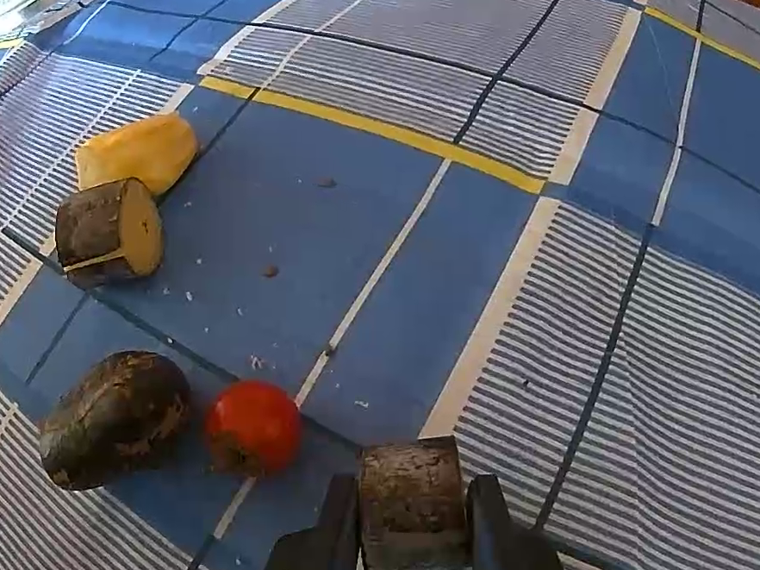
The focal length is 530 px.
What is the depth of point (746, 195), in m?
0.17
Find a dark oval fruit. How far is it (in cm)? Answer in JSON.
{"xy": [120, 422], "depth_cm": 11.4}
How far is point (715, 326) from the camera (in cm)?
15.5
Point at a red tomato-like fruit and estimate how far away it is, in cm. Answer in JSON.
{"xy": [253, 417], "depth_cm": 12.8}
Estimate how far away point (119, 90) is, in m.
0.21
